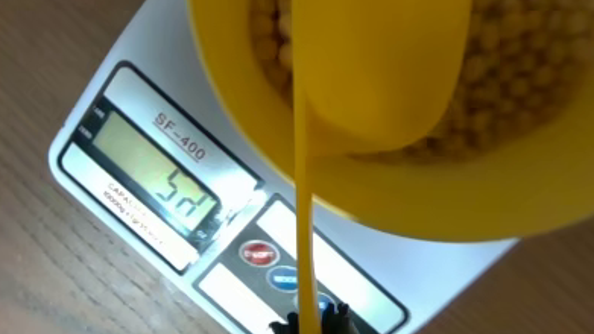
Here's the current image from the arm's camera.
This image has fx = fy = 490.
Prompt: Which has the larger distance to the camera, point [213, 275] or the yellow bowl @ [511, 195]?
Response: Point [213, 275]

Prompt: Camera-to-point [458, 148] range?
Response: 14.2 centimetres

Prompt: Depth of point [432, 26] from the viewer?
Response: 13.2 centimetres

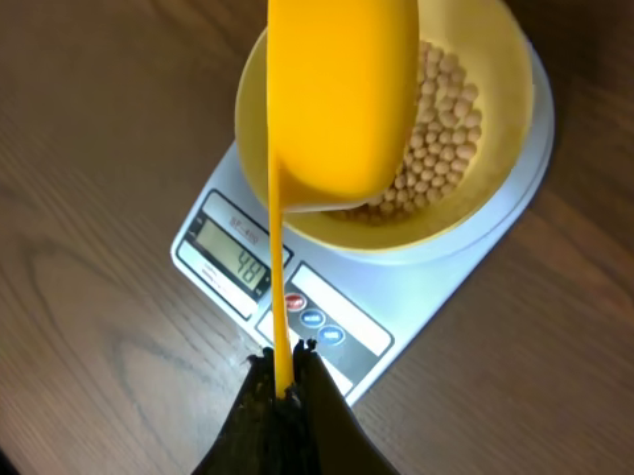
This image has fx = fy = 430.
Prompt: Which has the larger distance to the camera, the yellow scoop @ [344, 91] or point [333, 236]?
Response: Point [333, 236]

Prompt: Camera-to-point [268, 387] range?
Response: 7.6 centimetres

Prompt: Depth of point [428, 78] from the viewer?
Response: 20.8 centimetres

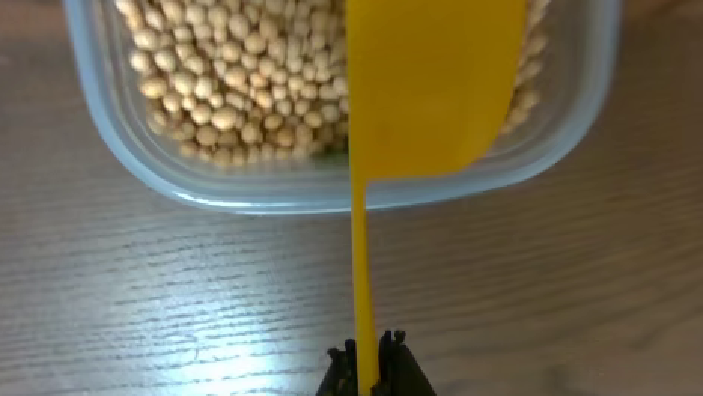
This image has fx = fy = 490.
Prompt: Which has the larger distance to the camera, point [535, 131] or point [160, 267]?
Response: Point [160, 267]

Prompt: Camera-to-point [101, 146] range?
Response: 20.9 centimetres

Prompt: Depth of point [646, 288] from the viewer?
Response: 26.6 centimetres

